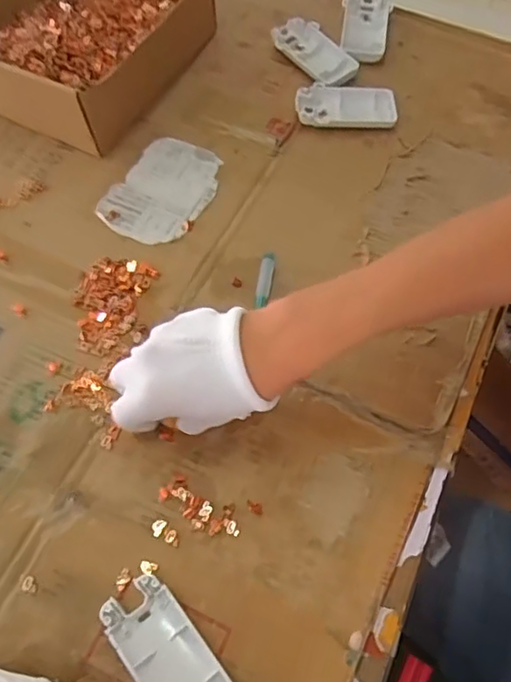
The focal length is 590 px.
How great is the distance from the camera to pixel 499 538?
532 mm

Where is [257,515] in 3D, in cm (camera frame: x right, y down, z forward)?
(0.2, 12.4, 40.5)

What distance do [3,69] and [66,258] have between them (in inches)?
6.47

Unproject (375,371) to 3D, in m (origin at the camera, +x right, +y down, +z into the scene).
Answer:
(0.094, 0.025, 0.449)

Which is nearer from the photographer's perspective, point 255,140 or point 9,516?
point 9,516

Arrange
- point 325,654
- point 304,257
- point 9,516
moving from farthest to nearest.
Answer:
point 304,257, point 9,516, point 325,654

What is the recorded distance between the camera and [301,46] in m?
0.617

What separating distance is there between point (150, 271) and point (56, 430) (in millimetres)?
150

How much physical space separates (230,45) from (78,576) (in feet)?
1.748

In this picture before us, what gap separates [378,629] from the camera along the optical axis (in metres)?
0.370

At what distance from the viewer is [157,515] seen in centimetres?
40.6

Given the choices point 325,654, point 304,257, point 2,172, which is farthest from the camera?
point 2,172

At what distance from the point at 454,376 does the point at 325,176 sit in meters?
0.222

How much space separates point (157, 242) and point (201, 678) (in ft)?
1.117

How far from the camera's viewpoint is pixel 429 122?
22.66 inches

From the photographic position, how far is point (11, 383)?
1.490ft

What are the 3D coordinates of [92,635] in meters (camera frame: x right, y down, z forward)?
(-0.105, 0.191, 0.373)

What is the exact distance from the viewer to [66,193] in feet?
1.786

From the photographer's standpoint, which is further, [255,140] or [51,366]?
[255,140]

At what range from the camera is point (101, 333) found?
0.474 metres

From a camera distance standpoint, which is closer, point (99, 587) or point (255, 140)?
point (99, 587)

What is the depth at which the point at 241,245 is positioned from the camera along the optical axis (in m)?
0.509

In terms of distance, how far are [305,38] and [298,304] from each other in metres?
0.380
